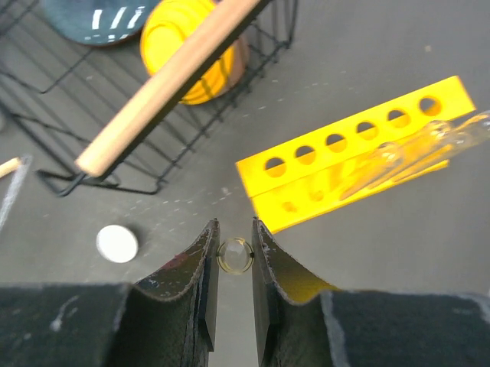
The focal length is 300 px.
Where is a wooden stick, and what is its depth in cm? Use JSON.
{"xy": [108, 145], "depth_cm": 20.4}
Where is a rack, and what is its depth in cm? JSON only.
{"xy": [63, 87], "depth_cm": 44.6}
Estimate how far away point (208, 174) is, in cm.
39.7
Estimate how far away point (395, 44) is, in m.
0.395
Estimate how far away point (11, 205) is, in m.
0.426
